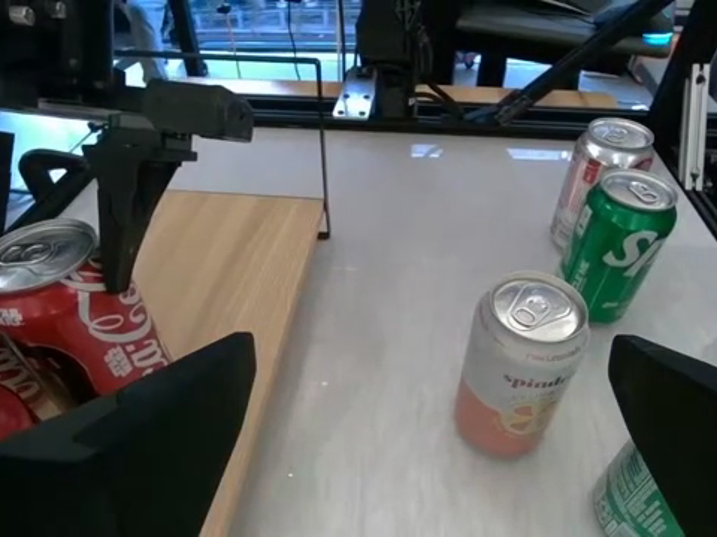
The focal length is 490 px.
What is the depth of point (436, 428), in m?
0.351
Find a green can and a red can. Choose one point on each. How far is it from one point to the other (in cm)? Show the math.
Green can: pixel (628, 215), depth ~ 34.4 cm
Red can: pixel (84, 327), depth ~ 22.6 cm
Gap in the image plane ~ 32.5 cm
Depth gap = 34.4 - 22.6 = 11.8 cm
Distance = sqrt(gap in the image plane**2 + depth gap**2) = sqrt(32.5**2 + 11.8**2) = 34.6 cm
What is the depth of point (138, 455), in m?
0.066
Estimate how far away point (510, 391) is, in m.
0.277
